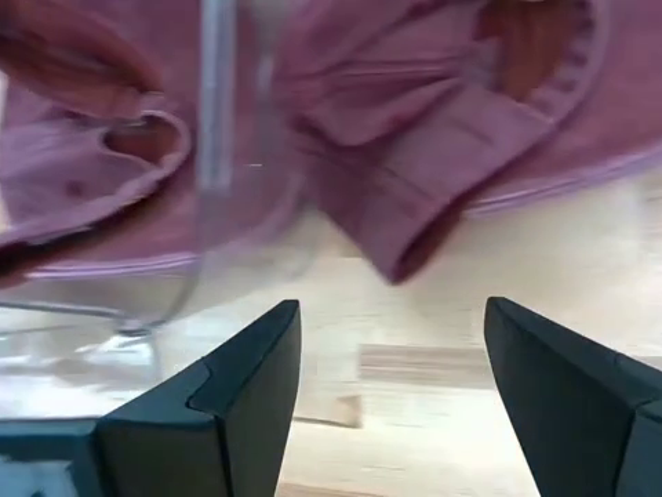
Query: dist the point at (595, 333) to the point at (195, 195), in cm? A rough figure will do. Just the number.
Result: 20
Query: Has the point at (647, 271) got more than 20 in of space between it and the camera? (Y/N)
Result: N
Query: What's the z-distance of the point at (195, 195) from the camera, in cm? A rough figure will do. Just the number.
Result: 23
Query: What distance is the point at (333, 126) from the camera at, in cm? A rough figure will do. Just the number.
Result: 18
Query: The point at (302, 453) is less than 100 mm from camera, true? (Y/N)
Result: N
